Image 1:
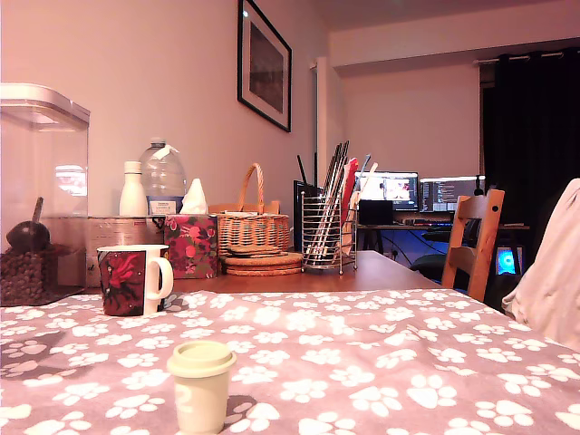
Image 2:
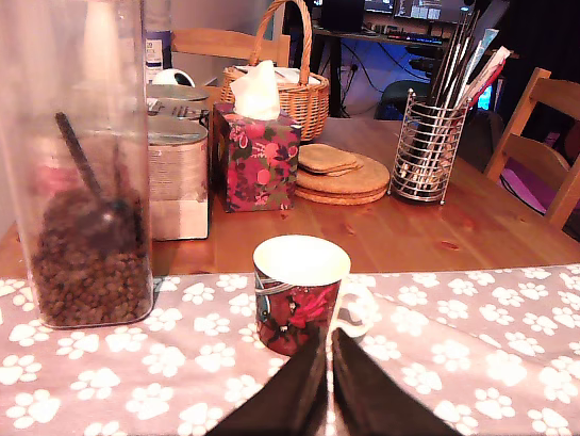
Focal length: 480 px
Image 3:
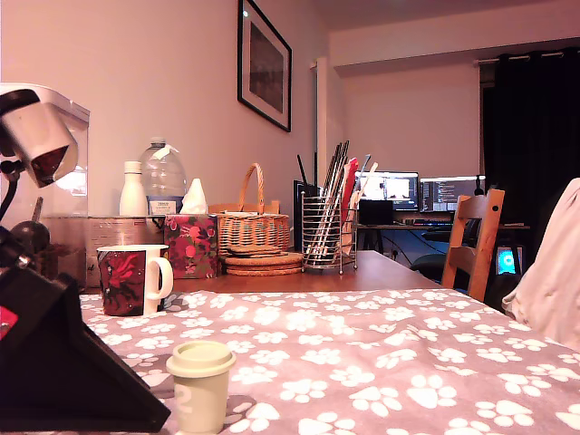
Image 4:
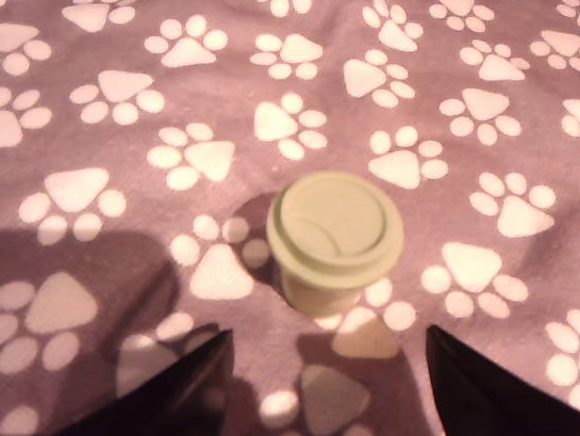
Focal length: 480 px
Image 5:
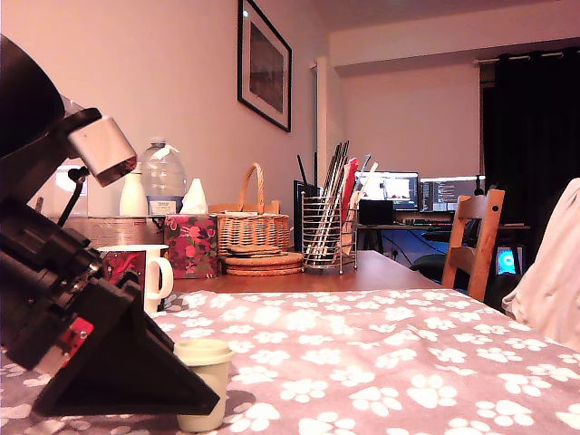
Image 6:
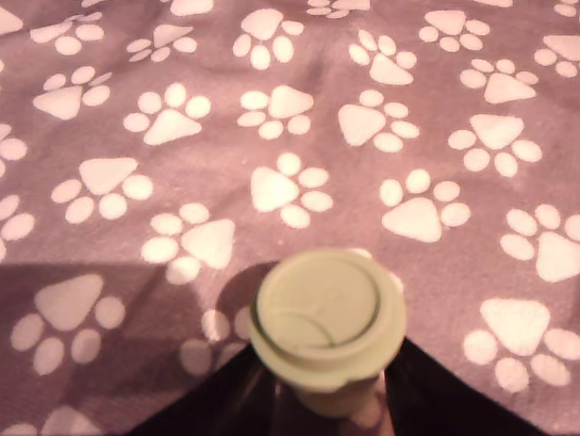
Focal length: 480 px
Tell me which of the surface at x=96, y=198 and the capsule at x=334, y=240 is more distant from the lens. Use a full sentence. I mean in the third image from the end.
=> Ranking the surface at x=96, y=198 and the capsule at x=334, y=240 by depth, the farther comes out as the surface at x=96, y=198.
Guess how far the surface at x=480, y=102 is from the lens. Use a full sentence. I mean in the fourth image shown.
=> The distance between the camera and the surface at x=480, y=102 comes out to 20.7 centimeters.
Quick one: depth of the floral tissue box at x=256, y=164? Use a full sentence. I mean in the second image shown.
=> Seen from the camera, the floral tissue box at x=256, y=164 lies at a depth of 63.5 centimeters.
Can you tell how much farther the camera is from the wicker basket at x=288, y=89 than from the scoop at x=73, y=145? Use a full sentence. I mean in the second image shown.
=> Behind the scoop at x=73, y=145, at a greater camera distance, sits the wicker basket at x=288, y=89, by 48.6 centimeters.
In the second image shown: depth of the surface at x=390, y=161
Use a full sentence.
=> The distance from the camera to the surface at x=390, y=161 is 88.9 centimeters.
